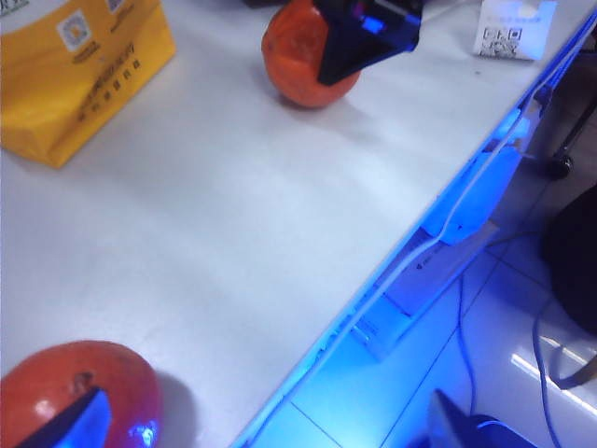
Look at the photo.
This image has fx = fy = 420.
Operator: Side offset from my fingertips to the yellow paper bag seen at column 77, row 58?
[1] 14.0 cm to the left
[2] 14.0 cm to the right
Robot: 1
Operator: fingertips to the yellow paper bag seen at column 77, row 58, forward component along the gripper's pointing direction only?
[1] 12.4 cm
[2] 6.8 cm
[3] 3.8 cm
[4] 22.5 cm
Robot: 4
